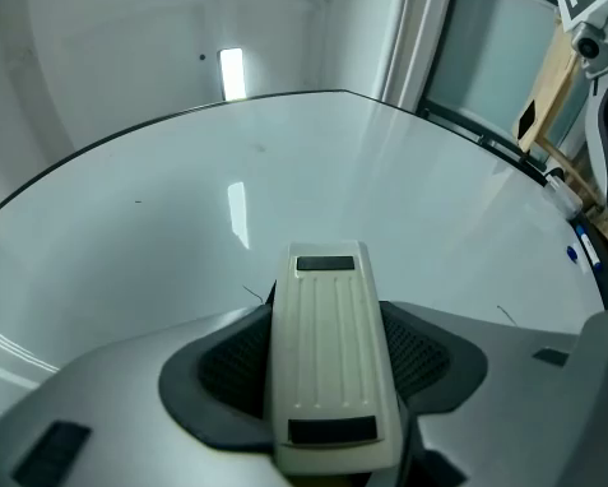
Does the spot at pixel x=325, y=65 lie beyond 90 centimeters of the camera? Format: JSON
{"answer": true}

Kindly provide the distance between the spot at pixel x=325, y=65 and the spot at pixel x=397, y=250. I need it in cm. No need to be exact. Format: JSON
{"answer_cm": 277}

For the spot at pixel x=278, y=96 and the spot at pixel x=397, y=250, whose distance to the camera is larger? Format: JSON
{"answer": "spot at pixel x=278, y=96"}

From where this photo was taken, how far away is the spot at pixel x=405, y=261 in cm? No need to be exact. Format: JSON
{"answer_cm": 14}

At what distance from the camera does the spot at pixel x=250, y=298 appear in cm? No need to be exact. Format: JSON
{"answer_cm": 12}

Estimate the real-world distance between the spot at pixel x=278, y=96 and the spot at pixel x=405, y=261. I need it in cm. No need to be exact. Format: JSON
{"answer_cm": 55}

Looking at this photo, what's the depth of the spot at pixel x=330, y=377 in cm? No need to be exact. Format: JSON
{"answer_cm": 7}

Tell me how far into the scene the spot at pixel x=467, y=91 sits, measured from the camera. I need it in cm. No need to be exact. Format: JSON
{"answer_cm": 127}

